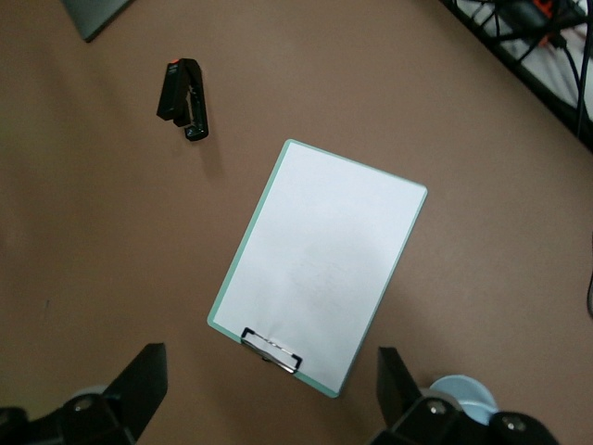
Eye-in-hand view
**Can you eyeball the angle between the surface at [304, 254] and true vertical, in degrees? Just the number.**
89

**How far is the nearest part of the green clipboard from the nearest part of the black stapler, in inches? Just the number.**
5

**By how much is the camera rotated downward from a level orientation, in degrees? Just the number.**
71

